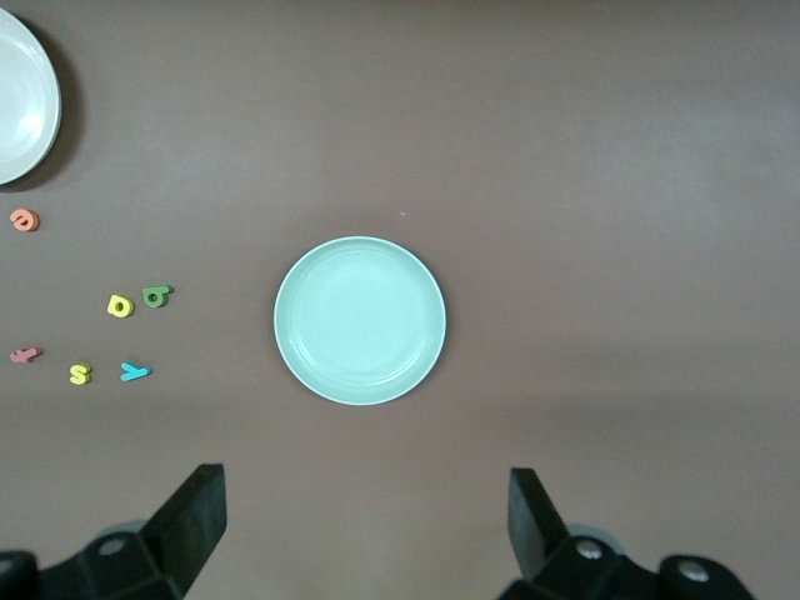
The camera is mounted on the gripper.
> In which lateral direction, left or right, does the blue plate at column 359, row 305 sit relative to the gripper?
left
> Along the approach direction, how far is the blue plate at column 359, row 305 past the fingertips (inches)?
approx. 16.4 in
